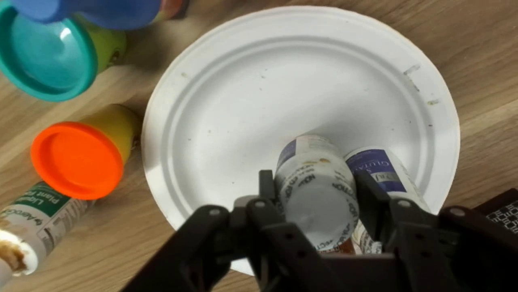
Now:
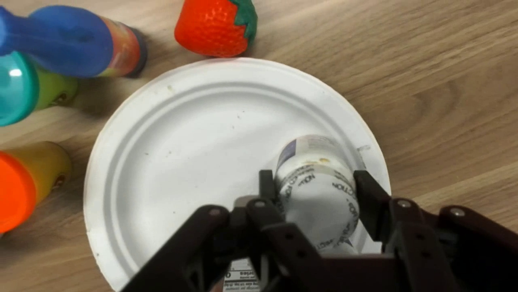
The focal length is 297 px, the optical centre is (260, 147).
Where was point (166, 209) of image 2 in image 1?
[239, 153]
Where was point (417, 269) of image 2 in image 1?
on the gripper
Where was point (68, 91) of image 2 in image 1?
[119, 48]
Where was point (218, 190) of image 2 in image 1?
[290, 127]
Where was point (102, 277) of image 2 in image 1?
hidden
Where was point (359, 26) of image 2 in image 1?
out of view
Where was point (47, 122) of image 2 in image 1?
[108, 84]
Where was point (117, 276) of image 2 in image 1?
hidden
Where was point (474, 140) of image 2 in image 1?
out of view
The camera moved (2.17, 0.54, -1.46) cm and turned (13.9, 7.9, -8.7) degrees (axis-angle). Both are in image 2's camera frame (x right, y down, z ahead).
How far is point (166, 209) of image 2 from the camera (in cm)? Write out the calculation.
In image 1: (239, 153)
Lens distortion: small
Without the rotation = (239, 153) rotated by (-13.9, -7.9, 8.7) degrees = (189, 221)
Disparity in x = 189 - 166 = 23 px
Pixels from centre = 189 - 260 = -71 px
Depth = (focal length × move right - pixels from centre × move ahead) / disparity = (297 × 2.17 - (-71) × (-1.46)) / 23 = (644.49 - 103.66) / 23 = 540.83 / 23 = 23.5 cm
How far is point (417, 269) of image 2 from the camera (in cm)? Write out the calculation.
In image 1: it moves with the camera, so can't triangulate
Depth by eye ≈ 8.0 cm
